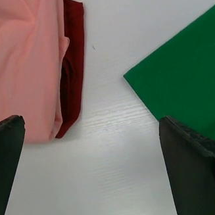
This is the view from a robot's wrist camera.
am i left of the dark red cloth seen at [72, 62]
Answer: no
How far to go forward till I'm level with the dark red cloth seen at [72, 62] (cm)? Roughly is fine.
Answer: ~18 cm
